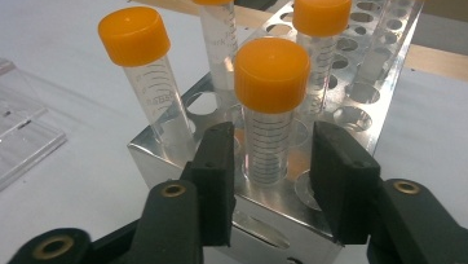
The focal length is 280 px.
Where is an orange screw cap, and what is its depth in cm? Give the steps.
Location: (321, 9)
Endpoints: (294, 15), (348, 15)
Span in the image = 348 − 294 = 54 px
Physical span ≈ 1.9 cm
Depth = focal length × physical span ÷ span in the image = 280 × 1.9 ÷ 54 = 9.9 cm
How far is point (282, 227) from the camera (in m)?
0.11
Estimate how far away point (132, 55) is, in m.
0.09
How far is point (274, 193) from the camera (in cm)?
10.9
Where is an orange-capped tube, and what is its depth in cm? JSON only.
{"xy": [273, 64], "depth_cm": 6.6}
